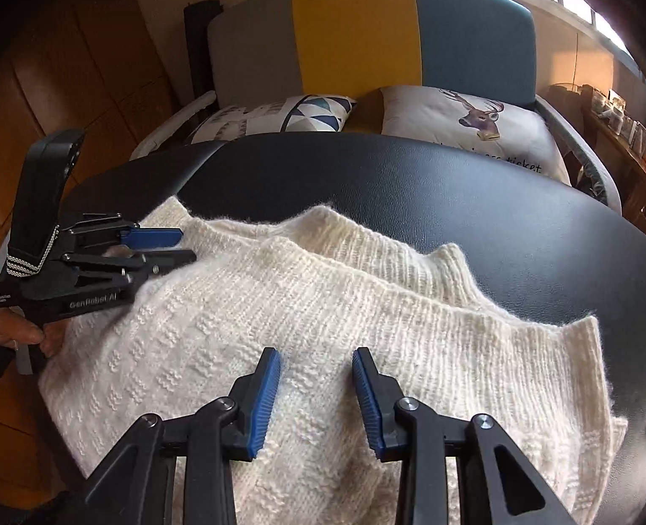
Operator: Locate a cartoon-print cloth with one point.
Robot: There isn't a cartoon-print cloth in this view.
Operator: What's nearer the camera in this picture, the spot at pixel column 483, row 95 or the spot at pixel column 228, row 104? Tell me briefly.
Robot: The spot at pixel column 483, row 95 is closer to the camera.
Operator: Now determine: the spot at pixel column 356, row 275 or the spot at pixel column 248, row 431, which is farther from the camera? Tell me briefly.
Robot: Looks like the spot at pixel column 356, row 275.
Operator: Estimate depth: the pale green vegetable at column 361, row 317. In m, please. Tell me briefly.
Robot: This photo doesn't show any pale green vegetable.
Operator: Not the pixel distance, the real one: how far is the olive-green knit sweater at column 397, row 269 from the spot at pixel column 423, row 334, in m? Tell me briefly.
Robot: I don't see the olive-green knit sweater anywhere in the frame.
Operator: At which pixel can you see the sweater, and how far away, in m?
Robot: column 321, row 311, 0.144 metres
